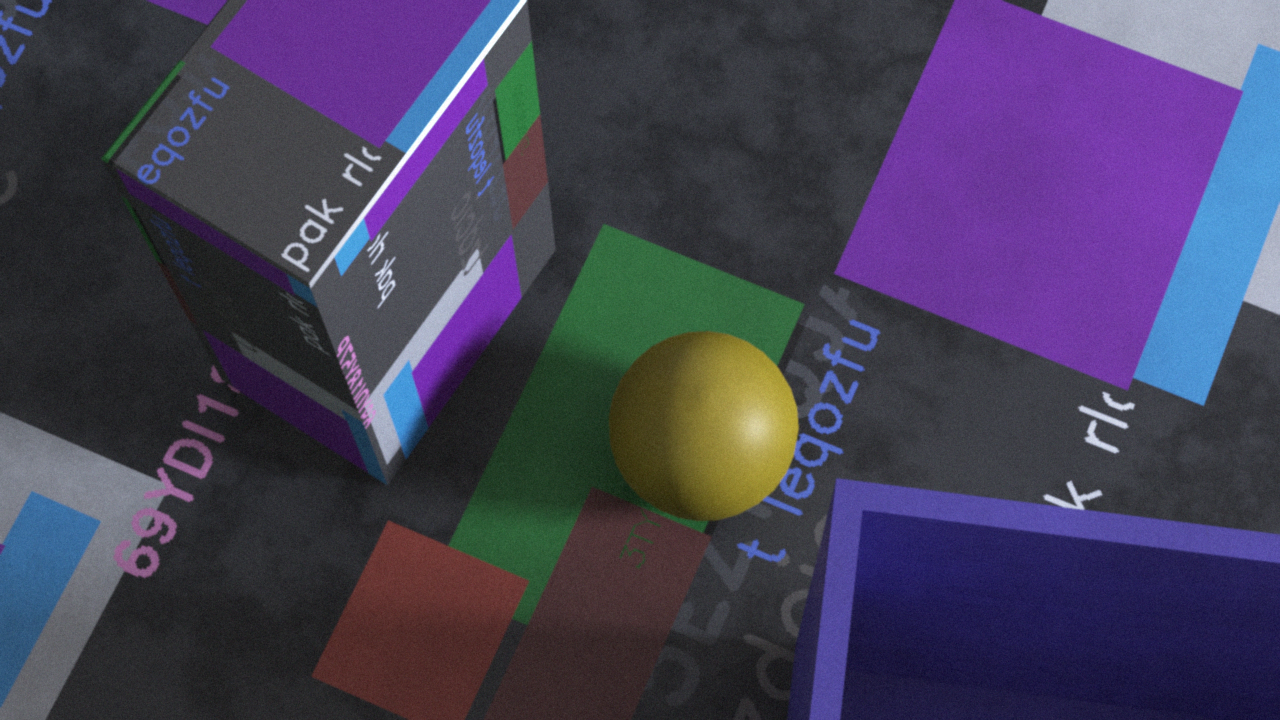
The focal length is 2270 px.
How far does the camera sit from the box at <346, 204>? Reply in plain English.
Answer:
From where the picture was taken, the box at <346, 204> is about 555 millimeters away.
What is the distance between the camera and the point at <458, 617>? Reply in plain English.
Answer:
The range from the camera to the point at <458, 617> is 688 millimeters.
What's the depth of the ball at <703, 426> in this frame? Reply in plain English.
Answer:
Looking through the camera, the ball at <703, 426> is about 650 millimeters away.
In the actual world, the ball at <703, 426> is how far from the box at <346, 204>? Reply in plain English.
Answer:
The actual distance between the ball at <703, 426> and the box at <346, 204> is close to 143 millimeters.
